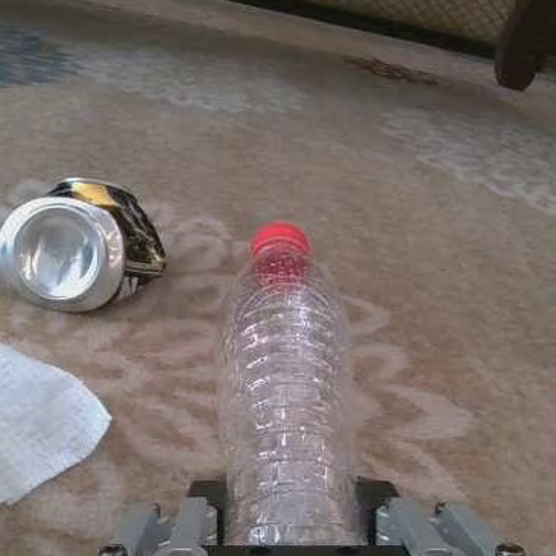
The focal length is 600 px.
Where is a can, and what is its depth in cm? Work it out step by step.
Location: (79, 246)
Edge pixels: (45, 196), (107, 302)
Span in the image = sqrt((107 - 45)^2 + (302 - 196)^2) = 123 px
Physical span ≈ 6.4 cm
Distance = focal length * physical span / span in the image = 600 * 6.4 / 123 = 31.2 cm
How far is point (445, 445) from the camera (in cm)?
29.7
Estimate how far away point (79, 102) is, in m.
0.629
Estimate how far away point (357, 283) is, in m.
0.419
